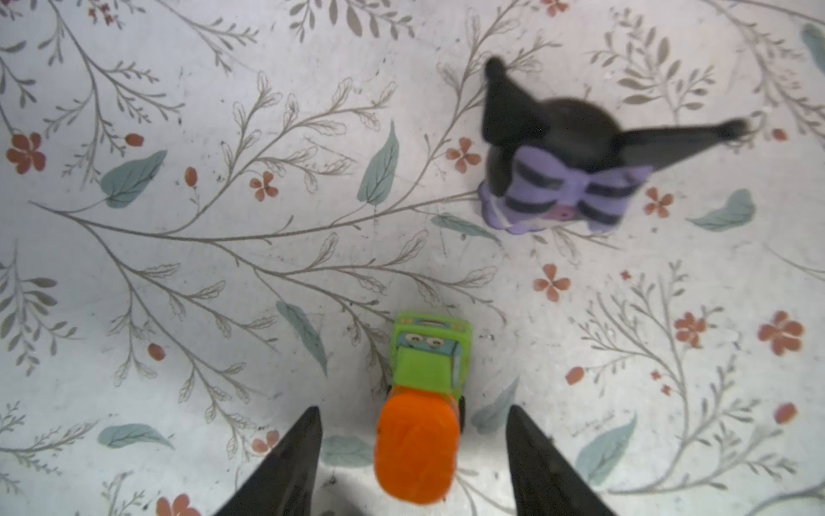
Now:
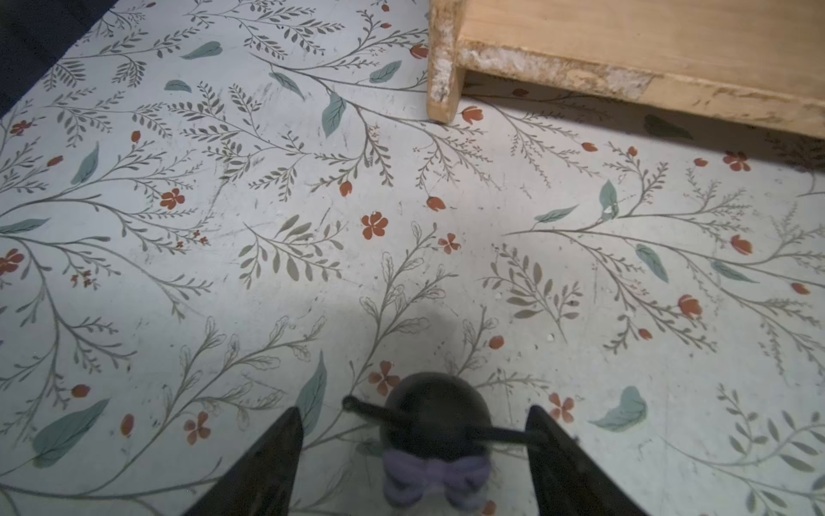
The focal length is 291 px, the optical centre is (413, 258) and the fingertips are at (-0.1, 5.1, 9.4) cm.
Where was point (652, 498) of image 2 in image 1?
[733, 293]
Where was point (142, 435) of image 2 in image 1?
[209, 188]
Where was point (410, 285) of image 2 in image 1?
[500, 53]
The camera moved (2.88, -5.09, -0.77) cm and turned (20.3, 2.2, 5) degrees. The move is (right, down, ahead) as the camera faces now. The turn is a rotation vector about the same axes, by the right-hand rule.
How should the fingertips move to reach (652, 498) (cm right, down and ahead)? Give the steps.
Same point in image 1: (733, 293)
Lens distortion: small, but non-square pixels can throw off triangulation
Depth ≈ 12.1 cm
Right of the camera ≈ 10.0 cm
Down from the camera ≈ 9.4 cm
Offset = (right, down, depth) − fingertips = (10.0, 9.4, 12.1) − (-0.1, 5.1, 9.4) = (10.1, 4.3, 2.7) cm
Would the fingertips close on that exact spot? no
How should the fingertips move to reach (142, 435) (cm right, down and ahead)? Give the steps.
Same point in image 1: (209, 188)
Lens distortion: small, but non-square pixels can throw off triangulation
Depth ≈ 13.2 cm
Right of the camera ≈ -12.3 cm
Down from the camera ≈ 7.6 cm
Offset = (right, down, depth) − fingertips = (-12.3, 7.6, 13.2) − (-0.1, 5.1, 9.4) = (-12.2, 2.5, 3.8) cm
Would the fingertips close on that exact spot? no
